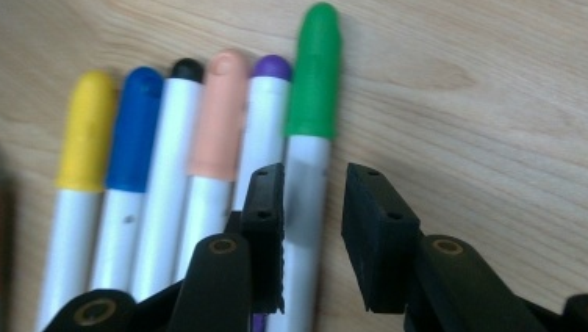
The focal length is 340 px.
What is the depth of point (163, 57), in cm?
14.1
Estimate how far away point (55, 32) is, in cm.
15.2
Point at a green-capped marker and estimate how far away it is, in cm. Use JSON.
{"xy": [313, 68], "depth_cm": 11.3}
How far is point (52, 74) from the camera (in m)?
0.15
